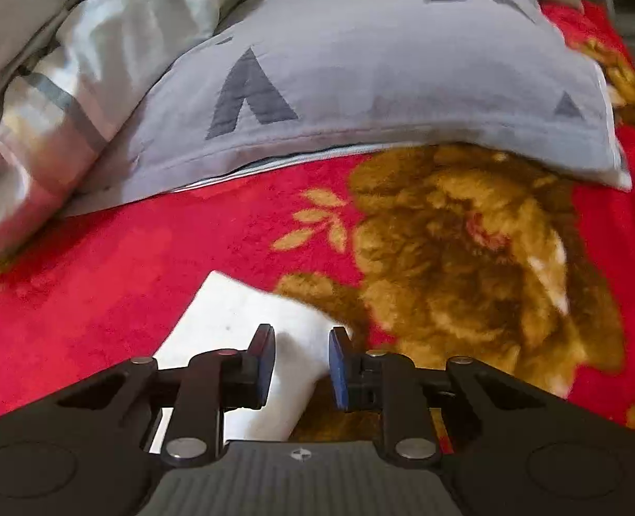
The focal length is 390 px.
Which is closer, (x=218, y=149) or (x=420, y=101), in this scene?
(x=420, y=101)

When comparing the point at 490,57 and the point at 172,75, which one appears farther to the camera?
the point at 172,75

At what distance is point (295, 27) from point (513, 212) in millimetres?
227

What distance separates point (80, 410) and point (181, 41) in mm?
414

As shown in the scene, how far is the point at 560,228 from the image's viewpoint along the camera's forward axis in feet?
0.588

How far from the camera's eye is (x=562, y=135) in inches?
7.53

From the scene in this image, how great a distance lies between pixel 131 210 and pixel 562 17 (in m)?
0.591

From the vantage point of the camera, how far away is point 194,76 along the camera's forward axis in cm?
31.7

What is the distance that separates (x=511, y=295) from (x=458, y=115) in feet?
0.404

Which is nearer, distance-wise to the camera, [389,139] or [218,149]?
[389,139]

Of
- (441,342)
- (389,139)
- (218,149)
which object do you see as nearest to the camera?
(441,342)

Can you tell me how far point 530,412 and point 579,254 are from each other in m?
0.142

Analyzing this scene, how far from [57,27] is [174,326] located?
0.342m

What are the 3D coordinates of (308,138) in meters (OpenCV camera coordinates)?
(-0.006, -0.086, 0.274)

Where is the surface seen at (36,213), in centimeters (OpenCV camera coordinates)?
(-29.5, -4.4, 33.2)

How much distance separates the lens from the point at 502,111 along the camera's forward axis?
20.9 centimetres

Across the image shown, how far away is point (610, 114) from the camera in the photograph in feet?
0.595

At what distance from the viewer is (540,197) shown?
195mm

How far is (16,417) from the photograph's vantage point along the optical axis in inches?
2.07

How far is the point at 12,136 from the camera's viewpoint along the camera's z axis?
0.261 m

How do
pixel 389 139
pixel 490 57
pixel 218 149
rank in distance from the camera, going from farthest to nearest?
pixel 218 149 → pixel 389 139 → pixel 490 57

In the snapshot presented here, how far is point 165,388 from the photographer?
8.3 centimetres

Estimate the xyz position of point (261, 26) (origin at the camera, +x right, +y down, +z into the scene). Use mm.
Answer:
(-51, -216, 318)
